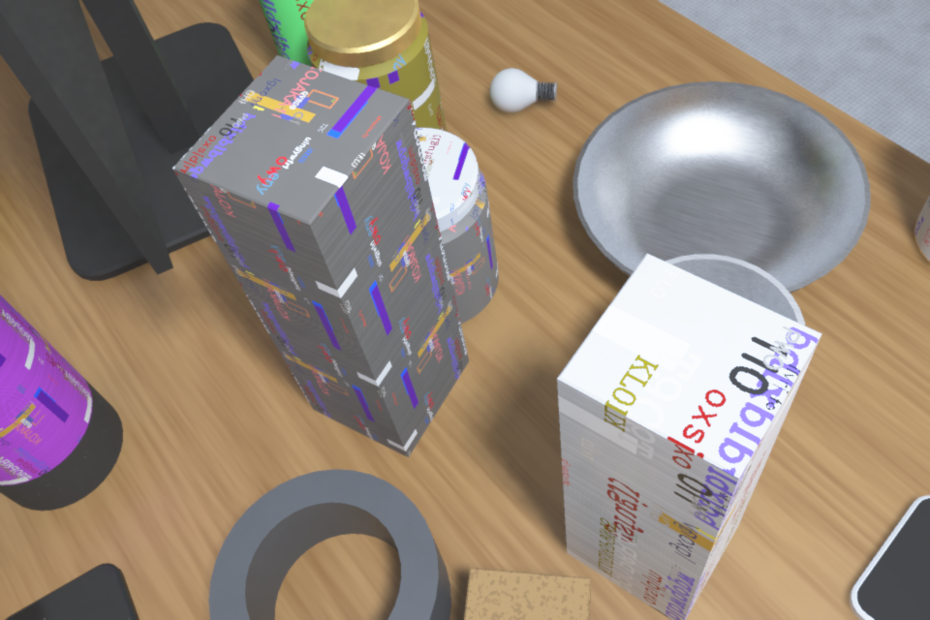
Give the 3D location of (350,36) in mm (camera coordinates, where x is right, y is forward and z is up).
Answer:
(-69, 523, 164)

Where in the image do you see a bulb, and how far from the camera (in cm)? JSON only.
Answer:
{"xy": [518, 90], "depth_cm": 61.2}

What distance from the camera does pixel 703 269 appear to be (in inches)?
17.35

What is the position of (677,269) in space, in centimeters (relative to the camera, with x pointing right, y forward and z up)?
(7.7, 31.4, 1.4)

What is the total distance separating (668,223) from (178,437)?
33.3 cm

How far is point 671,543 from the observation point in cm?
35.0

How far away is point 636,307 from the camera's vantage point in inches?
12.08

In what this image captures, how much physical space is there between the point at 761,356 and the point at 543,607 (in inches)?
6.91

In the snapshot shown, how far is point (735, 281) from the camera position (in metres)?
0.440

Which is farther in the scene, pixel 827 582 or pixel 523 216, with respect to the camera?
pixel 523 216

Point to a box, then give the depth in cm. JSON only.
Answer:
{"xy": [671, 428], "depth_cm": 28.1}

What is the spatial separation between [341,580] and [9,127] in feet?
1.553

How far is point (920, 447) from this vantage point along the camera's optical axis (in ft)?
1.528

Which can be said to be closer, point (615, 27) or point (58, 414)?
point (58, 414)

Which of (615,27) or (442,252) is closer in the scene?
(442,252)

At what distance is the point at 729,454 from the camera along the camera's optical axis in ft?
0.898

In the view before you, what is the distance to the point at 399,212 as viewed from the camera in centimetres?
37.7

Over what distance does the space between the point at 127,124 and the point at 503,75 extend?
0.949ft

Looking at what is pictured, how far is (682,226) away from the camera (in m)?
0.558
